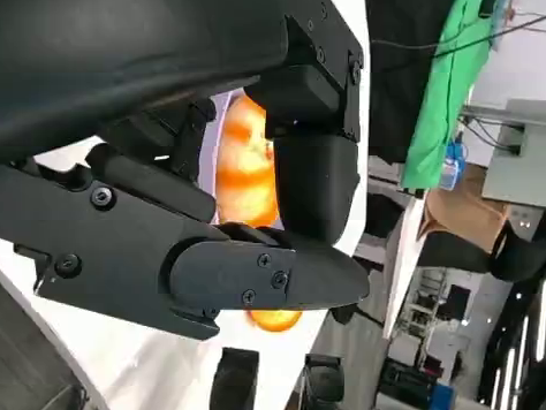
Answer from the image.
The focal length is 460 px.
<question>Depth estimate for the point at (410, 5), please. [centimetres]</question>
<answer>75.3 cm.</answer>
<question>Depth estimate for the point at (388, 252), please. [centimetres]</question>
<answer>129.5 cm.</answer>
<question>Depth estimate for the point at (159, 376), please. [centimetres]</question>
<answer>35.5 cm.</answer>
